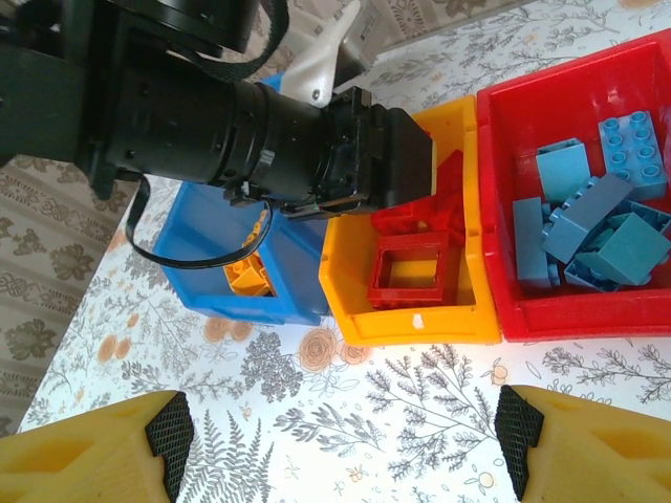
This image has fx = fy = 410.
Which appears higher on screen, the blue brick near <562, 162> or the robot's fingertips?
In the 2D image, the blue brick near <562, 162> appears higher than the robot's fingertips.
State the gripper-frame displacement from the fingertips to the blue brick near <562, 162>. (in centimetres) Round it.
The blue brick near <562, 162> is 16 cm to the right, 1 cm up and 22 cm forward.
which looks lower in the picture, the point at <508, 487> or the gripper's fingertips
In the picture, the point at <508, 487> appears lower than the gripper's fingertips.
